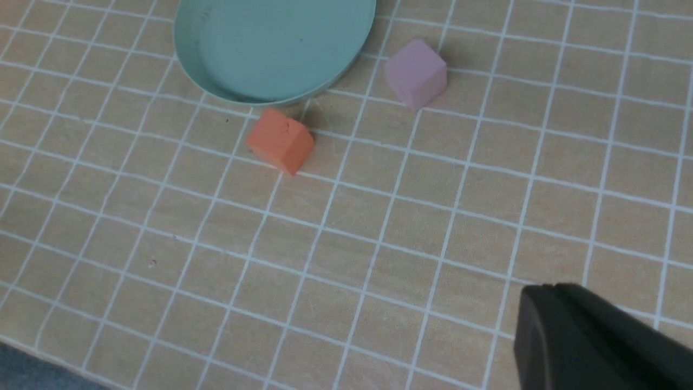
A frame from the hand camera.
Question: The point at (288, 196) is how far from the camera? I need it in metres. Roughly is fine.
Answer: 0.40 m

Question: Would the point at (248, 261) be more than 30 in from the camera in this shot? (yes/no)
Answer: No

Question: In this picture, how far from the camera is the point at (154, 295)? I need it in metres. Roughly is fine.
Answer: 0.39 m

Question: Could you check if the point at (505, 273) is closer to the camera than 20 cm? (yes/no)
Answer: No

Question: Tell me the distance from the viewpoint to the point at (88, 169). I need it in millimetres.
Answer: 441 mm

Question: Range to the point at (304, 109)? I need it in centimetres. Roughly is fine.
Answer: 42 cm

